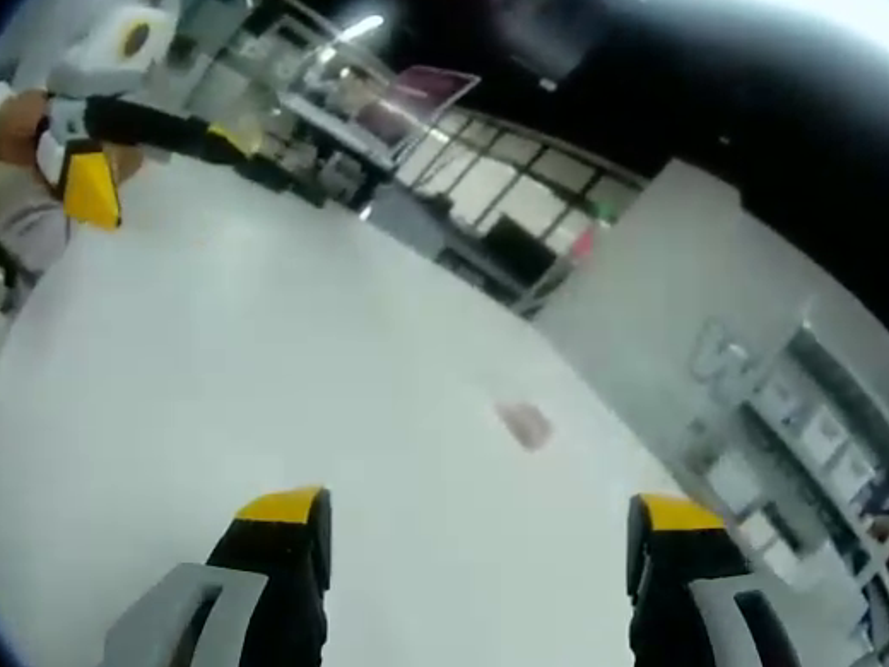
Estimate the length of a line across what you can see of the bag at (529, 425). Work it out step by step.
Real span ≈ 7.4 cm
Endpoints: (508, 402), (545, 443)
Span in pixels = √((545 − 508)² + (443 − 402)²) = 55 px
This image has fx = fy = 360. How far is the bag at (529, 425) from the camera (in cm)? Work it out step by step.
Distance = focal length × real span ÷ span in pixels = 360 × 7.4 ÷ 55 = 48.4 cm
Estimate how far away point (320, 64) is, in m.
3.568
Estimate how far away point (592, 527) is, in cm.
33.8
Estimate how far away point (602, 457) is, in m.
0.578
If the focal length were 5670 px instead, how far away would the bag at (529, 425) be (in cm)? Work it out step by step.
Distance = focal length × real span ÷ span in pixels = 5670 × 7.4 ÷ 55 = 762.9 cm
